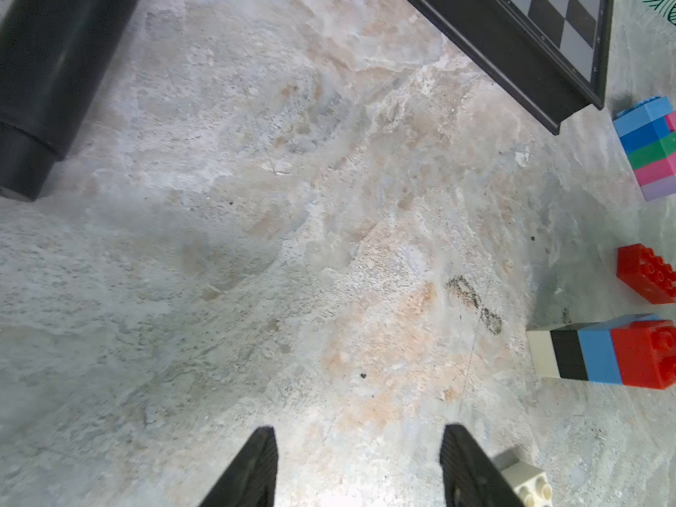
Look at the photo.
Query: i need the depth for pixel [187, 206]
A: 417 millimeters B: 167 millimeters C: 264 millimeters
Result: B
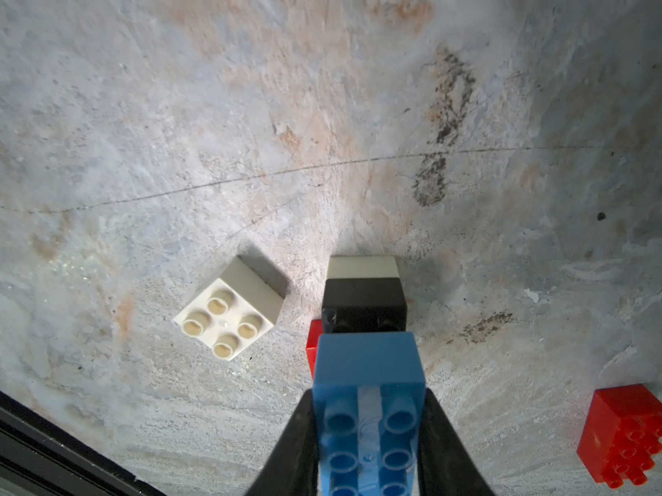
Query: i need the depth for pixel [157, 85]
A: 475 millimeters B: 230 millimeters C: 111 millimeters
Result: C
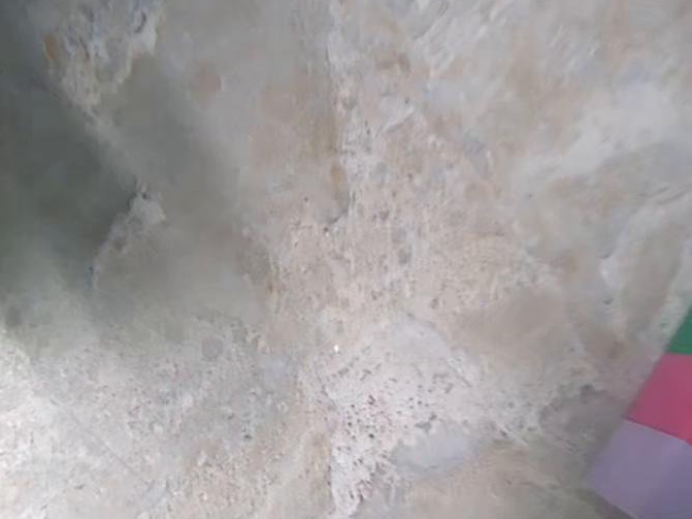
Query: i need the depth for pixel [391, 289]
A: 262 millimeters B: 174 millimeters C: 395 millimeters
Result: B
